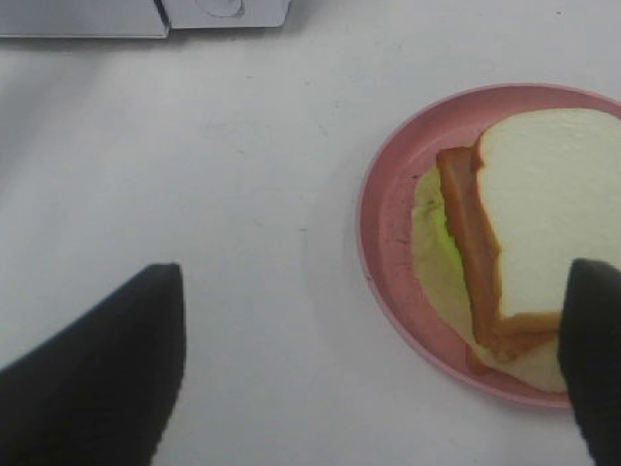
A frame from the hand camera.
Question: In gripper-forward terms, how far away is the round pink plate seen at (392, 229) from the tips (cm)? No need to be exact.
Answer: 26 centimeters.

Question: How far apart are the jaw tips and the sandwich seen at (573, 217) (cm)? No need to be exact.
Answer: 25 centimeters.

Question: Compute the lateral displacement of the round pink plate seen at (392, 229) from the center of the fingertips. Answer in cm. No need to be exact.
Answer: Right: 2 centimeters.

